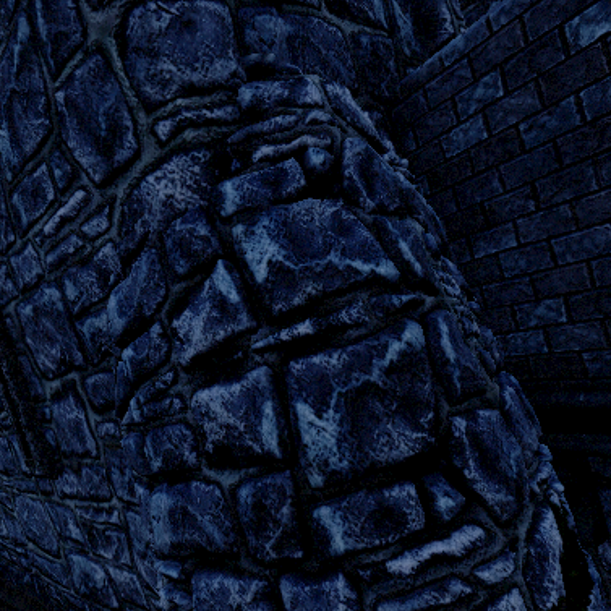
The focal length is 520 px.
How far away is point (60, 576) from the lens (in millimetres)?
5630

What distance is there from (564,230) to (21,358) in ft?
15.6

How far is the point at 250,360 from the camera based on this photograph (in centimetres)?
253

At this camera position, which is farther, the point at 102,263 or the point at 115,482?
the point at 115,482

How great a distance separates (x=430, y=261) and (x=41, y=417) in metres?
4.11

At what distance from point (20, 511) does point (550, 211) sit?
262 inches

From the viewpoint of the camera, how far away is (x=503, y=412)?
297cm

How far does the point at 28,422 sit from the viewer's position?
4.94 m

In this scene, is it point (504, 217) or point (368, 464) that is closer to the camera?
point (368, 464)

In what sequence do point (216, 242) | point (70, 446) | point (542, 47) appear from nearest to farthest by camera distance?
point (216, 242) < point (542, 47) < point (70, 446)

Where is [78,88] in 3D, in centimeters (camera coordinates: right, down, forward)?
(-145, -136, 326)

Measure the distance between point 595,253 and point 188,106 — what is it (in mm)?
2537

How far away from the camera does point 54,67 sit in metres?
3.38

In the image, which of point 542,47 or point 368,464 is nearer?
point 368,464

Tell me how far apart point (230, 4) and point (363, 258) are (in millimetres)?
1800

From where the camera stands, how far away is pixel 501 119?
145 inches

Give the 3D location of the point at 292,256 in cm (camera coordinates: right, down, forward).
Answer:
(-8, -23, 259)

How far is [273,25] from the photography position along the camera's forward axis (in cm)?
346

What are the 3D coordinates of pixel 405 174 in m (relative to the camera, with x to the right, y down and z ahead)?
(0.62, -0.83, 3.61)

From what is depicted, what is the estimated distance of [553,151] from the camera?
137 inches

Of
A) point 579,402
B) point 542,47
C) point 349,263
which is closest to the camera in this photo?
point 349,263

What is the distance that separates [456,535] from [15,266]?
418cm

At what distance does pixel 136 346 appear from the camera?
3002 millimetres
